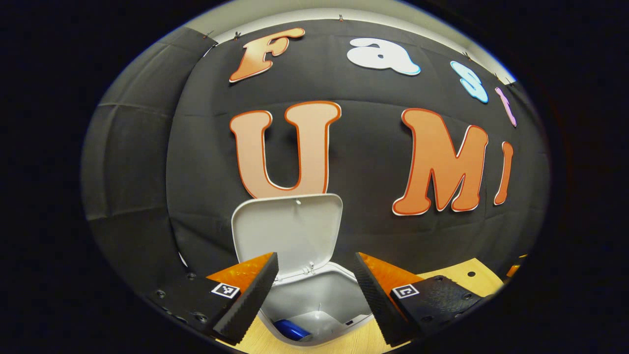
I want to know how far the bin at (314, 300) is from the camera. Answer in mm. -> That's 335 millimeters.
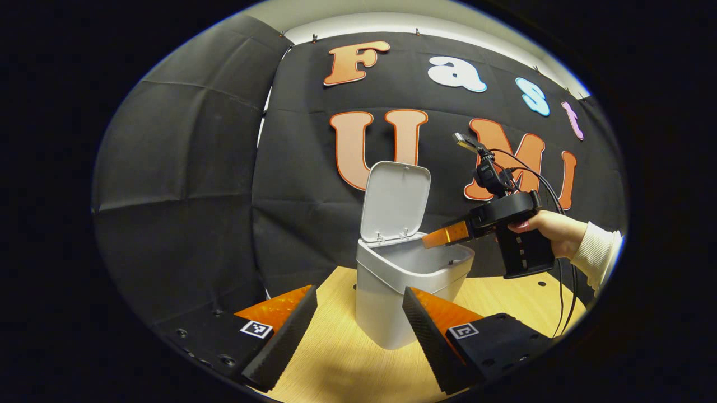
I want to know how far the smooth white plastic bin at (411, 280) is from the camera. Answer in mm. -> That's 262 millimeters.
